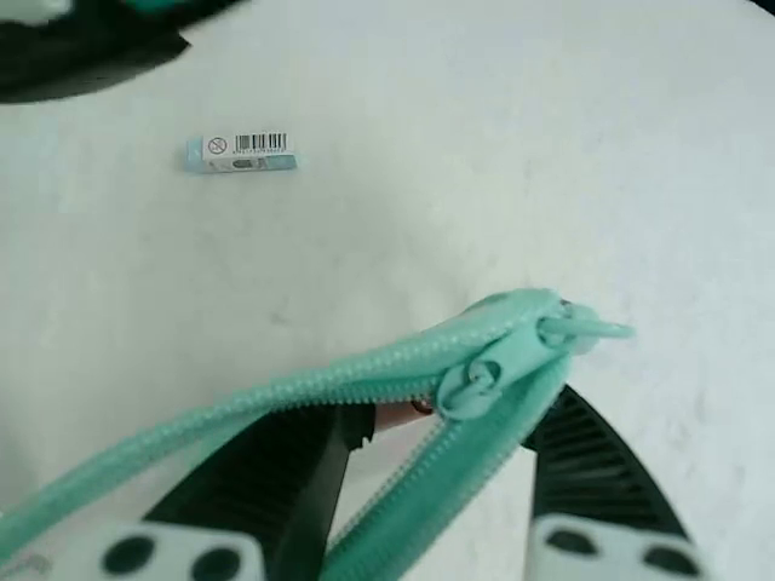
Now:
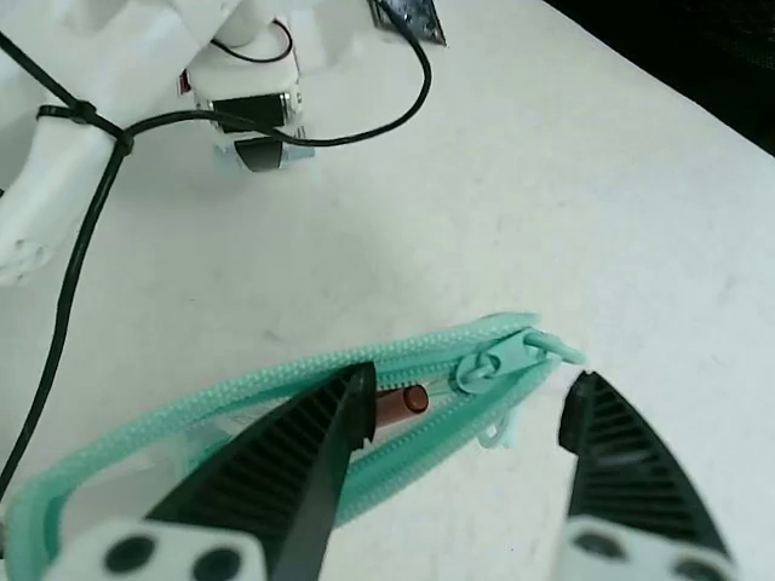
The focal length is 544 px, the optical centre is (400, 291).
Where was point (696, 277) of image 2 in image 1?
out of view
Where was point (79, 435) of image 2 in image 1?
[66, 386]
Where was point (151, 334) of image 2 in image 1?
[128, 269]
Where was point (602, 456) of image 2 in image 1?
on the gripper
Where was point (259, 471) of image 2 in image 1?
on the gripper
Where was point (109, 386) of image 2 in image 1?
[90, 331]
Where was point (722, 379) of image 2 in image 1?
out of view
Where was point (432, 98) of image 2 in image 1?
out of view
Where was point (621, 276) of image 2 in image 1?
[688, 159]
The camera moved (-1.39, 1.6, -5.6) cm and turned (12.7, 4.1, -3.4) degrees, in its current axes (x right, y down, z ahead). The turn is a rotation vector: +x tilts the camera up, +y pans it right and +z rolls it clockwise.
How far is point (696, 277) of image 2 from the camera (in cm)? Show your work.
Match in image 1: out of view, so can't triangulate
Estimated depth ~ 38.2 cm
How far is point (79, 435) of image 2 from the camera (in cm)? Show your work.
Match in image 1: (66, 386)
Lens distortion: small
Corrected for the turn = (66, 386) rotated by (-12.7, -4.1, 3.4) degrees = (-24, 502)
Disparity in x = -24 - 79 = -103 px
Pixels from centre = -24 - 400 = -424 px
Depth = (focal length * move right - pixels from centre * move ahead) / disparity = (544 * (-1.39) - (-424) * (-5.6)) / (-103) = (-756.16 - 2374.4) / (-103) = -3130.56 / (-103) = 30.4 cm
